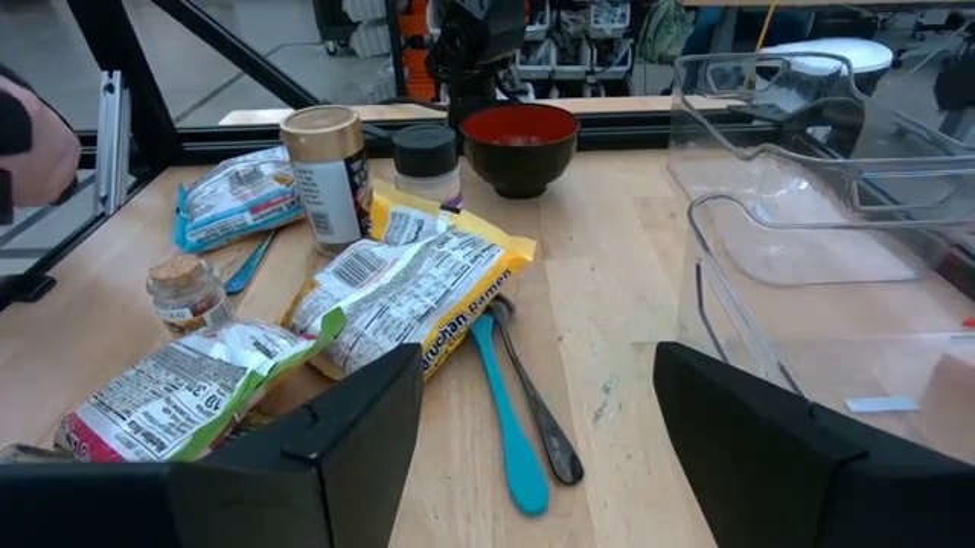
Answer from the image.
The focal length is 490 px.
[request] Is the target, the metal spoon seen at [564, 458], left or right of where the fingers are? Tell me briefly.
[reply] From what I can see, right.
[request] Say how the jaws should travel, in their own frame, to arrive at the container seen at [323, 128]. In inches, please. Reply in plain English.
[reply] Looks like 5.2 inches to the left, 1.2 inches up and 10.8 inches forward.
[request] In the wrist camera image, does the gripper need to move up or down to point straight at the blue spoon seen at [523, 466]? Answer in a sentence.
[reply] Move the hand down.
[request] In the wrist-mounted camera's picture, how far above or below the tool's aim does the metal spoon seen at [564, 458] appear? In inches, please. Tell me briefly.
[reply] About 4.9 inches down.
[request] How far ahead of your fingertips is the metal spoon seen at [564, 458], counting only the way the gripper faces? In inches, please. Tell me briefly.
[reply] Around 4.4 inches to go.
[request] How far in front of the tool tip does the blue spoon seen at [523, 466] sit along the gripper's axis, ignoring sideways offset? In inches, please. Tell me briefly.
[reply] Around 4.2 inches forward.
